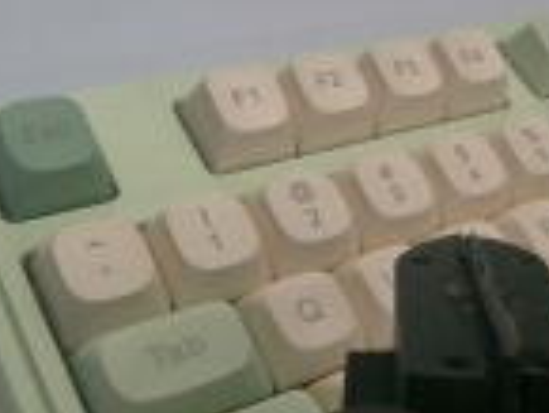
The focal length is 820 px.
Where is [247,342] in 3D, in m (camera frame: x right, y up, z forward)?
(-0.004, -0.022, 0.131)

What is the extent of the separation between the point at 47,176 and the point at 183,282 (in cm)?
2.9

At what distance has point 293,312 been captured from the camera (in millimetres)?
137

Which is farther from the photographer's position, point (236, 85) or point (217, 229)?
point (236, 85)

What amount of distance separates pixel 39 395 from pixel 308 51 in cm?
14.5

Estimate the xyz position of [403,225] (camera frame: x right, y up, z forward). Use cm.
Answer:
(2.5, -0.4, 15.5)

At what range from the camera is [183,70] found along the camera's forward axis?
228 mm

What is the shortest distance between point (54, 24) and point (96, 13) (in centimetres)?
1.2

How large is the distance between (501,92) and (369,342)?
0.08 meters

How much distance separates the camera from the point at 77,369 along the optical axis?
129mm

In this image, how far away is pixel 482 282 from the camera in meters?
0.09

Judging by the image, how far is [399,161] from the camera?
161 millimetres

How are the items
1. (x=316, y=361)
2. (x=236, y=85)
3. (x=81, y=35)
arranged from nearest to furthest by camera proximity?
(x=316, y=361) < (x=236, y=85) < (x=81, y=35)

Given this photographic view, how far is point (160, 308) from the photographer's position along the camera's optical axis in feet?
0.45

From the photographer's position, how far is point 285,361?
0.13 metres

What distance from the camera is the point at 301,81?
0.551 feet

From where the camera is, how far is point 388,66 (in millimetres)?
177

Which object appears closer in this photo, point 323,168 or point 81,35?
point 323,168

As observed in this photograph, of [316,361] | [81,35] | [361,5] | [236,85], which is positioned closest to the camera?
[316,361]

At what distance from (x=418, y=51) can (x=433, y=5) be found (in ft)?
0.32

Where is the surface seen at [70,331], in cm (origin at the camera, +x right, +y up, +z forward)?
(-3.1, -2.0, 13.2)

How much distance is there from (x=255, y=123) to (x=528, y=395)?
0.10m
